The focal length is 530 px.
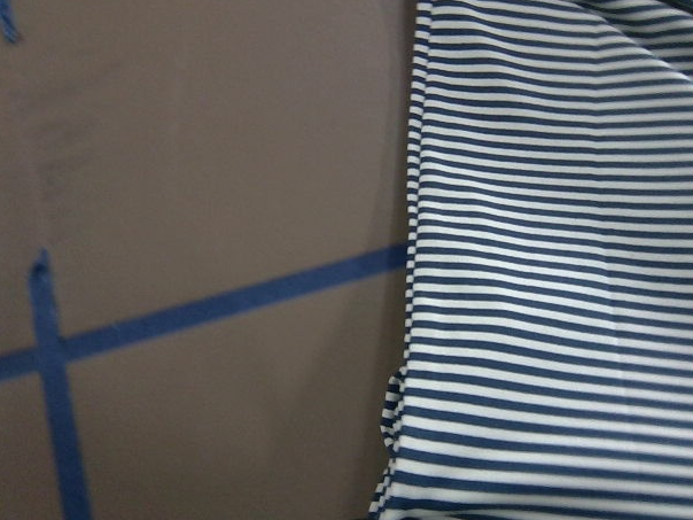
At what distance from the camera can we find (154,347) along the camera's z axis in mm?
208

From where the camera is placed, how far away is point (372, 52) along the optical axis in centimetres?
25.4

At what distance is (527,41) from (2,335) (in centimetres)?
26.4

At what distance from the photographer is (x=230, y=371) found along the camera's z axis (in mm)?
206

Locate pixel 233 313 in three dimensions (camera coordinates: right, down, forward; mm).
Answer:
(-45, 22, 213)

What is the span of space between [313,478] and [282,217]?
0.342ft

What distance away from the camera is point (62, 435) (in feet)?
0.65

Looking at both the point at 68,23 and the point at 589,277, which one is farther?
the point at 68,23

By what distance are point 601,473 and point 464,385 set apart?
0.06m

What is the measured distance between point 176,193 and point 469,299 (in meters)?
0.13

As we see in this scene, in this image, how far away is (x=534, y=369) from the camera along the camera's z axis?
205 millimetres

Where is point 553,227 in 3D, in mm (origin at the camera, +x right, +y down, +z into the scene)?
(88, -14, 229)

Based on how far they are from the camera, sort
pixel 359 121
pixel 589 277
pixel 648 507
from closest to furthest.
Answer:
pixel 648 507, pixel 589 277, pixel 359 121

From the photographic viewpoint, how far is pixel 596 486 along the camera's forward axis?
0.628 feet

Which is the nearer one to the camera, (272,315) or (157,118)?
(272,315)

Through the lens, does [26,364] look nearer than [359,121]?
Yes

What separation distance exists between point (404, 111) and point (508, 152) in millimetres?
50

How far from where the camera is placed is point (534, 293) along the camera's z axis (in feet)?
0.71

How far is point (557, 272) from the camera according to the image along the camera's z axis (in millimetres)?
221

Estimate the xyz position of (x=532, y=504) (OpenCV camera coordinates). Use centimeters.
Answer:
(6.6, 8.7, 18.9)

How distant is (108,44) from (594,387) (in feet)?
0.85

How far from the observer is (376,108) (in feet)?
0.80

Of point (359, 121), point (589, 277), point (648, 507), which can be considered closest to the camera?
point (648, 507)
